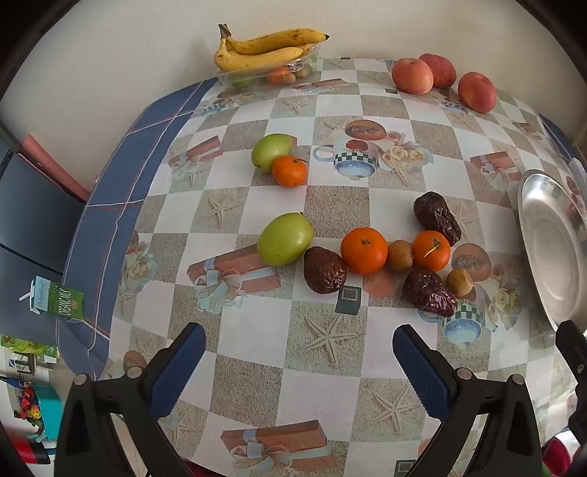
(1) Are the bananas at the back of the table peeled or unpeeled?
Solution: The bananas are unpeeled.
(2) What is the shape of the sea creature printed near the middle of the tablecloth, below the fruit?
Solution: A five-pointed star
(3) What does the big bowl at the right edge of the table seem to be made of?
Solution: Shiny metal
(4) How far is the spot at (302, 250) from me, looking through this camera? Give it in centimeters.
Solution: 18.4cm
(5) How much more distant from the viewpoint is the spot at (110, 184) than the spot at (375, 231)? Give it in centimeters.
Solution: 15.6cm
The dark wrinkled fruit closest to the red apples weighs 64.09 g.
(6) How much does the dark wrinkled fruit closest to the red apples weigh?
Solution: It weighs 64.09 g.
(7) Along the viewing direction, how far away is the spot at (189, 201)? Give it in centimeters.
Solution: 25.4cm
